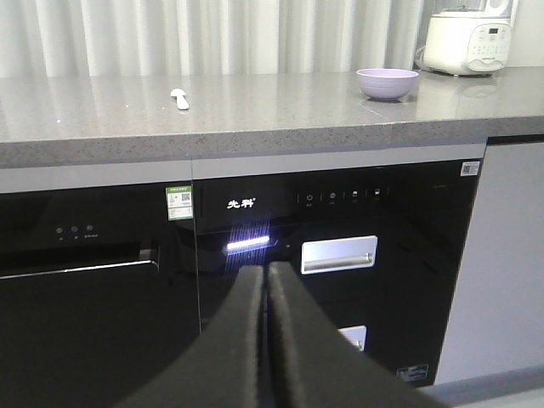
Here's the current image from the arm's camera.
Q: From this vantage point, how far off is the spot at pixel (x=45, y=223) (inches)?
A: about 28.1 in
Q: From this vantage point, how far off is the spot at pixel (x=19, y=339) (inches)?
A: about 31.4 in
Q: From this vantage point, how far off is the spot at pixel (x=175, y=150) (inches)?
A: about 28.6 in
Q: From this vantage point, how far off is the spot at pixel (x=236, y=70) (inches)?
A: about 53.0 in
